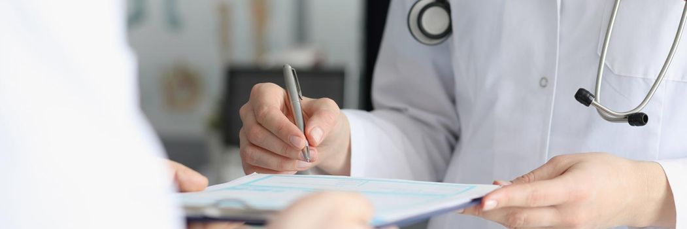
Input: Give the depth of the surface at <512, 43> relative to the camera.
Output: Around 129.2 cm.
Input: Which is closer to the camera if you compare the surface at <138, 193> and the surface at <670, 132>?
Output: the surface at <138, 193>
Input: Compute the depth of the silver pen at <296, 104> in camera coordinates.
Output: It's 116.0 cm away.
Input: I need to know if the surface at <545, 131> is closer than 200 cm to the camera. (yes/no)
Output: yes
